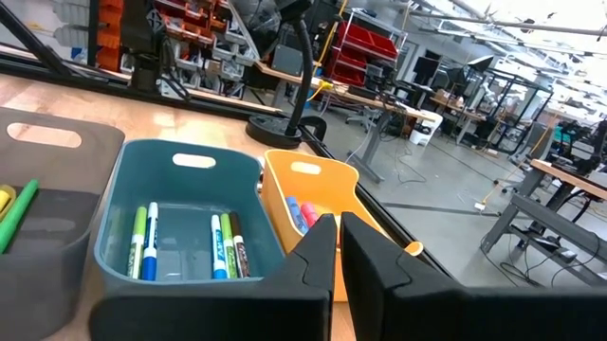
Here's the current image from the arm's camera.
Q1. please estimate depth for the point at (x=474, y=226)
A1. 295.9 cm

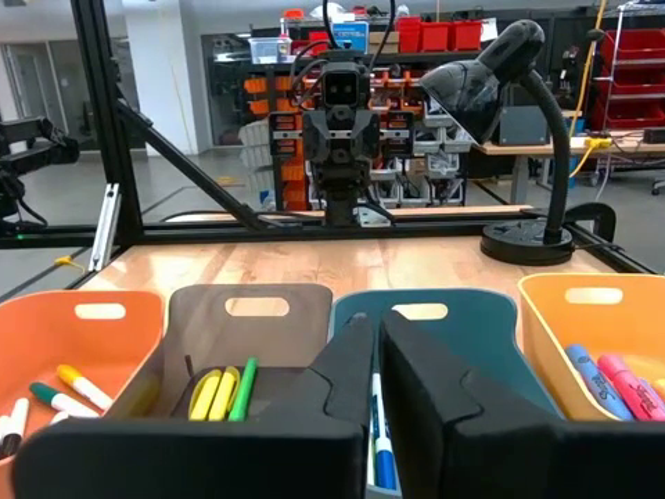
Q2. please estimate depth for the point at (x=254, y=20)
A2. 444.6 cm

